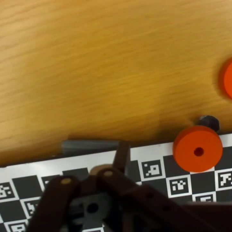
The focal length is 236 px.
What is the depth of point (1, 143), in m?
0.199
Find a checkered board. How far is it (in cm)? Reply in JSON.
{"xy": [45, 166], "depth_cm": 18.4}
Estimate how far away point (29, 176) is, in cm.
18.6
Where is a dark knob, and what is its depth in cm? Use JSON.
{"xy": [210, 121], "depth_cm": 19.0}
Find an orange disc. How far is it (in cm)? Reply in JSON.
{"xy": [197, 142], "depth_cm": 17.2}
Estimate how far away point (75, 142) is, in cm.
19.3
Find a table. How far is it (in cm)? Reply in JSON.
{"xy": [39, 81], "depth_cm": 18.7}
